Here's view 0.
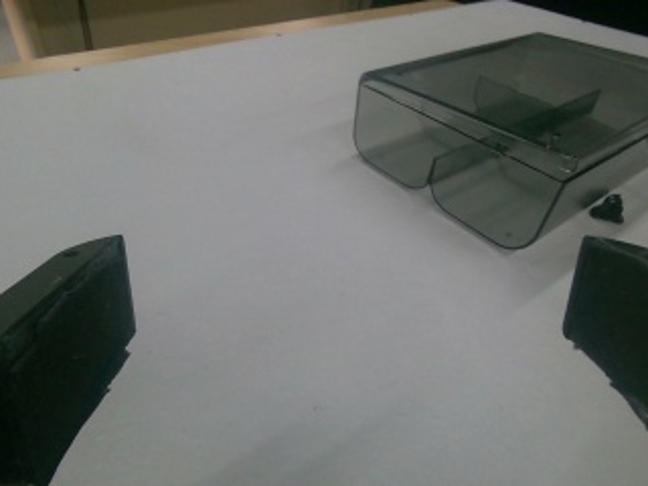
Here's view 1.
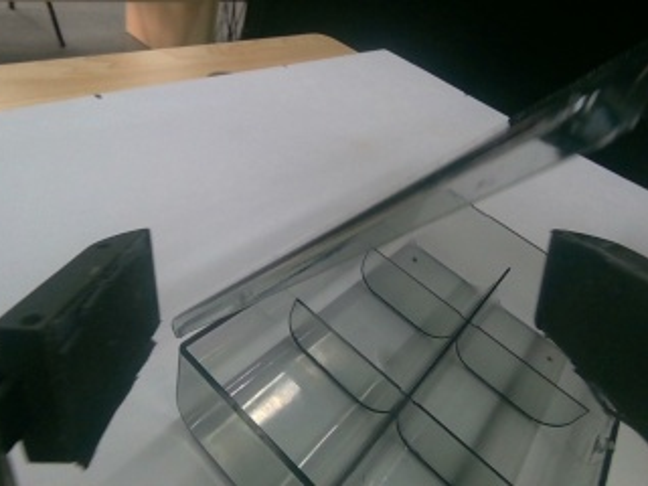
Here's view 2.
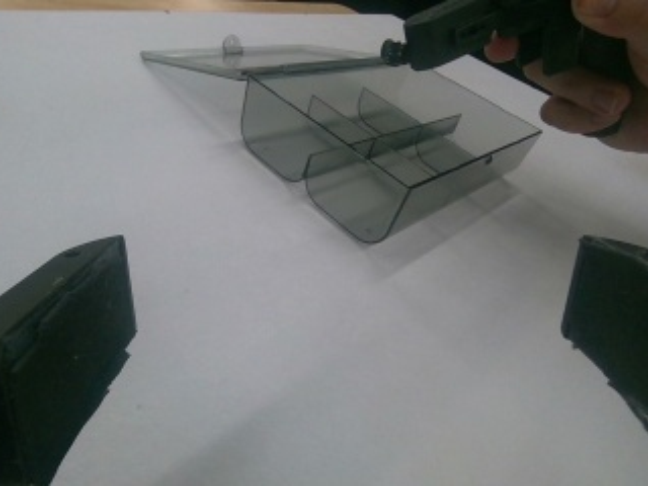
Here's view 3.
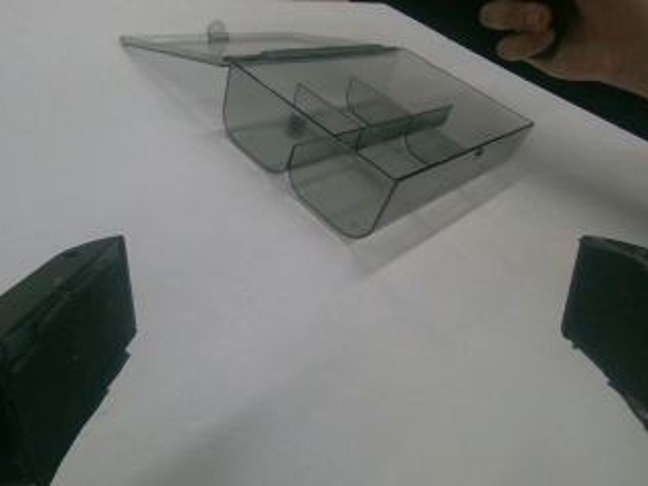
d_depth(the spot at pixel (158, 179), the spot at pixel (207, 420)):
81 millimeters
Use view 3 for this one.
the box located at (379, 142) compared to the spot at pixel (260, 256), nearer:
the spot at pixel (260, 256)
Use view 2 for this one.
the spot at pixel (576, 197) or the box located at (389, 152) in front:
the box located at (389, 152)
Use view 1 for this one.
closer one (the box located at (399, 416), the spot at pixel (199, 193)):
the box located at (399, 416)
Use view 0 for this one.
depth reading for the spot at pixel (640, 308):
79 millimeters
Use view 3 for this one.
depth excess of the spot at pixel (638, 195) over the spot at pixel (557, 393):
205 millimeters
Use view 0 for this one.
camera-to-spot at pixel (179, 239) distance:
206 millimeters
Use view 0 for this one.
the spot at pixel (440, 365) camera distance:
165 millimeters
